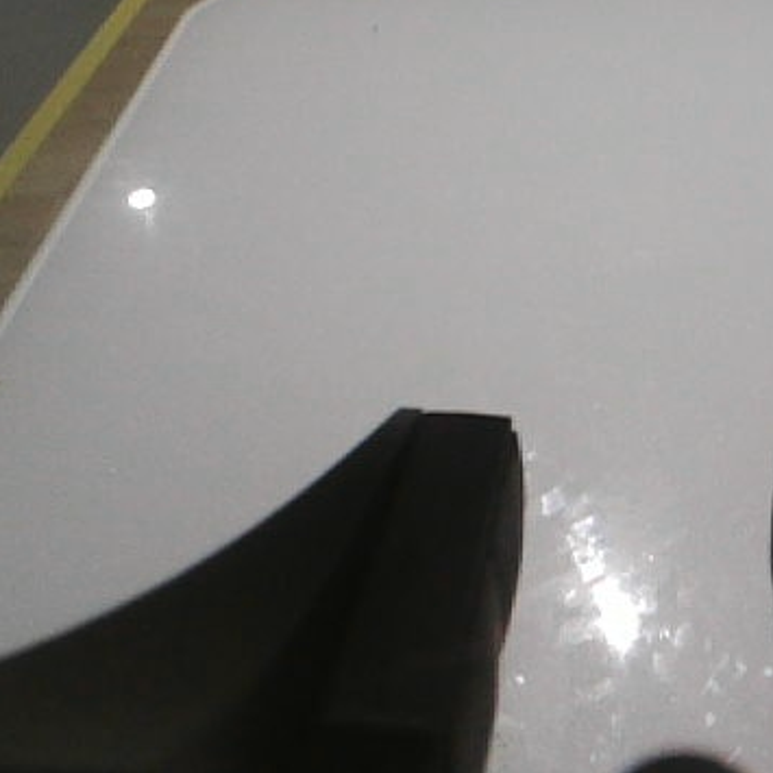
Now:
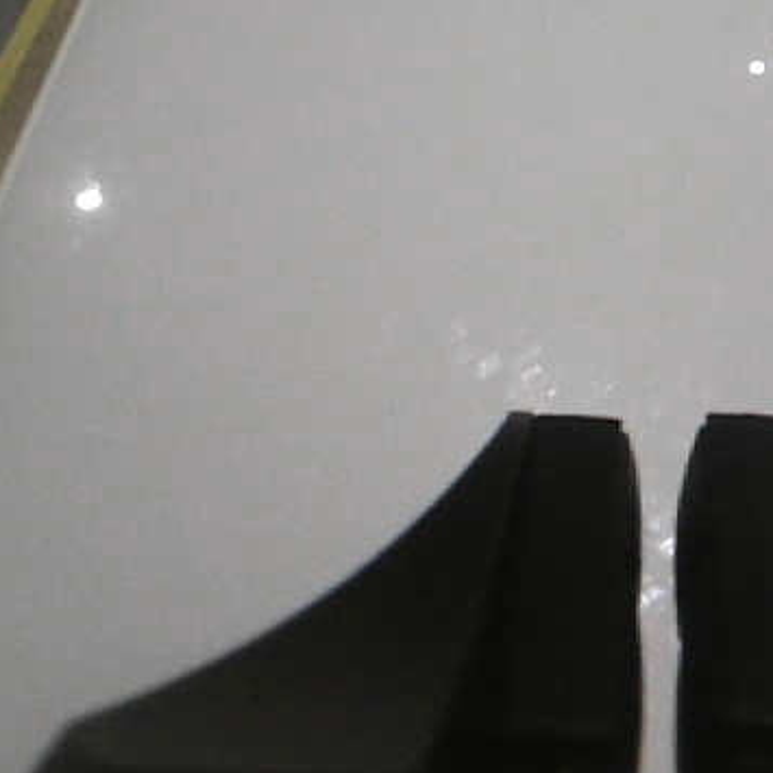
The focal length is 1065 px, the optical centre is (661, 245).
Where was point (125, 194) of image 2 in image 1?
[180, 245]
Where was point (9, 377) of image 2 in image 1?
[28, 431]
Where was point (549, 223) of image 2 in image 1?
[615, 341]
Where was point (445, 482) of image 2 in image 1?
hidden
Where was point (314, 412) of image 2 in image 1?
hidden
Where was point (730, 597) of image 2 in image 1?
on the gripper
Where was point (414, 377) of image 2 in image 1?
hidden
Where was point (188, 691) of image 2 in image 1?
on the gripper
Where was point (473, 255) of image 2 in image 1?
[530, 366]
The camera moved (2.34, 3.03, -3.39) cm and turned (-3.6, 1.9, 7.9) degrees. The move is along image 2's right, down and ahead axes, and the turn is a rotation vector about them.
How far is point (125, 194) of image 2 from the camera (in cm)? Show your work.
Match in image 1: (180, 245)
Lens distortion: small
Corrected for the turn = (180, 245) rotated by (3.6, -1.9, -7.9) degrees = (137, 247)
Disparity in y = 247 − 194 = 53 px
Pixels from centre = 247 − 245 = 2 px
Depth = (focal length × move down − pixels from centre × move ahead) ÷ disparity = (1065 × 3.03 − 2 × (-3.39)) ÷ 53 = (3226.95 − (-6.78)) ÷ 53 = 3233.73 ÷ 53 = 61.0 cm
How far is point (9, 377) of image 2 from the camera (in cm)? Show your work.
Match in image 1: (28, 431)
Lens distortion: small
Corrected for the turn = (28, 431) rotated by (3.6, -1.9, -7.9) degrees = (15, 454)
Disparity in y = 454 − 377 = 77 px
Pixels from centre = 454 − 245 = 209 px
Depth = (focal length × move down − pixels from centre × move ahead) ÷ disparity = (1065 × 3.03 − 209 × (-3.39)) ÷ 77 = (3226.95 − (-708.51)) ÷ 77 = 3935.46 ÷ 77 = 51.1 cm
